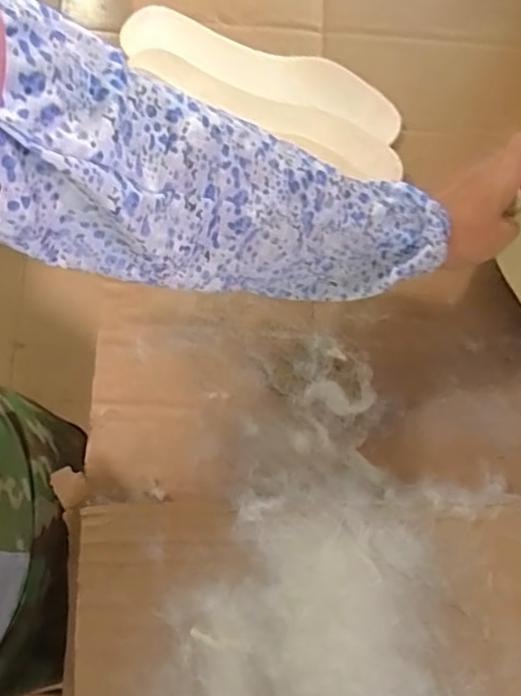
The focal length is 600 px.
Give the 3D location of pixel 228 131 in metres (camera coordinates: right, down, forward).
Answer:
(-0.017, -0.111, 0.351)

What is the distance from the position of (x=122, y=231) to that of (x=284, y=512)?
24.4cm

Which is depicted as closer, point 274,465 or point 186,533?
point 186,533

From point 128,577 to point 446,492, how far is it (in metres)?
0.247

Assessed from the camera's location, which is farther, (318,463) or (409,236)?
(318,463)

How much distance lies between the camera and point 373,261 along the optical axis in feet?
1.433

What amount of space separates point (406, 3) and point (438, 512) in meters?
0.503

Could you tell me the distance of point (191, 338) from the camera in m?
0.535

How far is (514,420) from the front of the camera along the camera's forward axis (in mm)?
525

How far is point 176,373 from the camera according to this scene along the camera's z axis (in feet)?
1.716

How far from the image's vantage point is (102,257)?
334 mm

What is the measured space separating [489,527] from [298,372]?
0.199 m

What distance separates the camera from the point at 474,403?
528 millimetres

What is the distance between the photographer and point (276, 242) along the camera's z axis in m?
0.385

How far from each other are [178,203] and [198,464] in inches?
9.23

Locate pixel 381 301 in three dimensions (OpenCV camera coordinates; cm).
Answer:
(10.8, -3.3, 55.0)

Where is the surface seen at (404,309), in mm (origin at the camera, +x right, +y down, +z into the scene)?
(129, -26, 550)

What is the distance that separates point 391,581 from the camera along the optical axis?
0.433 metres

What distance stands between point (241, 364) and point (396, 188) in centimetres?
18.8

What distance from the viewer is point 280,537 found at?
441mm
